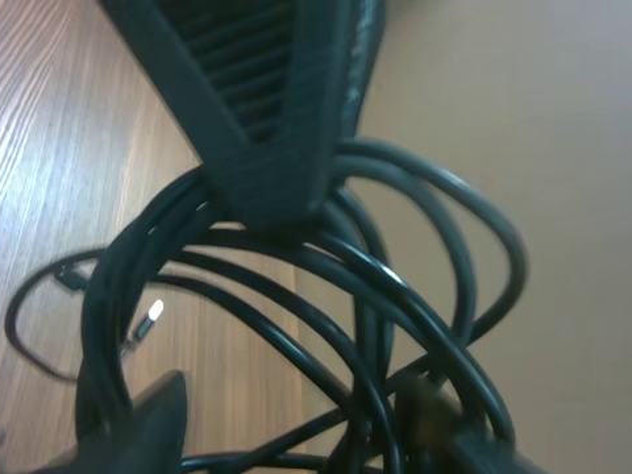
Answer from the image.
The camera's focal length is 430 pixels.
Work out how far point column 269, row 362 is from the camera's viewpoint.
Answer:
Approximately 68.2 centimeters.
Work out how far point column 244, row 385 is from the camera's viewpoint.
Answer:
Approximately 62.0 centimeters.
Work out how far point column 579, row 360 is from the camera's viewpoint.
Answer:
Approximately 54.0 centimeters.
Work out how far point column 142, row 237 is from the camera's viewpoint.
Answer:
Approximately 8.7 centimeters.
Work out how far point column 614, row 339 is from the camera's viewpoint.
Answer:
Approximately 52.8 centimeters.
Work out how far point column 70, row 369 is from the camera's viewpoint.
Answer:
Approximately 42.6 centimeters.
